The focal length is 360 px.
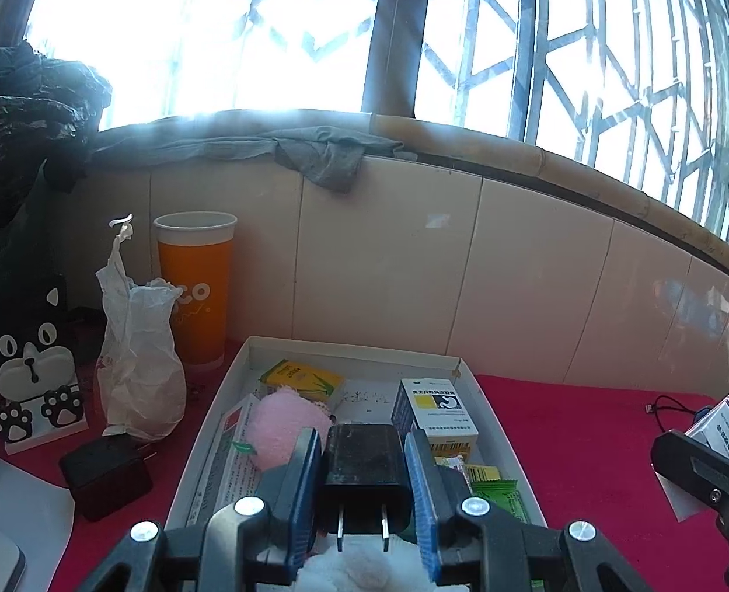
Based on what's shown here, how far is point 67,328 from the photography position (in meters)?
0.289

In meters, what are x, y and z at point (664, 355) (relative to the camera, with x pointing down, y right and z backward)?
(0.080, 0.515, -0.453)

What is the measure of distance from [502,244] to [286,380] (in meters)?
0.288

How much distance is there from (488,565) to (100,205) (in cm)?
53.2

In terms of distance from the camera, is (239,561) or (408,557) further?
(408,557)

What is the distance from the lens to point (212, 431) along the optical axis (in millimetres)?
251

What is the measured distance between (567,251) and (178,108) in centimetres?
64.0

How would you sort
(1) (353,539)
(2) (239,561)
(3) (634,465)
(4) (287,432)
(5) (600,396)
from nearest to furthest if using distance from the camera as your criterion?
1. (2) (239,561)
2. (1) (353,539)
3. (4) (287,432)
4. (3) (634,465)
5. (5) (600,396)

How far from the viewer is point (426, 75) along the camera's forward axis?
506 mm

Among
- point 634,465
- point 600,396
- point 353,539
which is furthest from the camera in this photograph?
point 600,396

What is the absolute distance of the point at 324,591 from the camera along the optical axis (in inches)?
4.89

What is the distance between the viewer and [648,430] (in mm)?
364

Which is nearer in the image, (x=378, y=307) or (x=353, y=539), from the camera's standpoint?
(x=353, y=539)

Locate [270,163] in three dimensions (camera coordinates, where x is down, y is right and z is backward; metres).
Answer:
(-0.150, -0.103, -0.375)

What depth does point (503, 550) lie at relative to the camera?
57 mm

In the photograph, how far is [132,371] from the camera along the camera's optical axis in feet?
0.723

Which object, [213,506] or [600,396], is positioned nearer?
[213,506]

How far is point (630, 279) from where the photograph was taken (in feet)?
1.358

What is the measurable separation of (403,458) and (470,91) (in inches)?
23.52

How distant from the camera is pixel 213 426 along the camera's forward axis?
10.06 inches

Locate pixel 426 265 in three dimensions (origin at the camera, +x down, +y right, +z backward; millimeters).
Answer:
(-36, 72, -415)

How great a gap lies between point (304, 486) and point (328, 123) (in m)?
0.393

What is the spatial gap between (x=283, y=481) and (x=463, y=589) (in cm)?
13.1
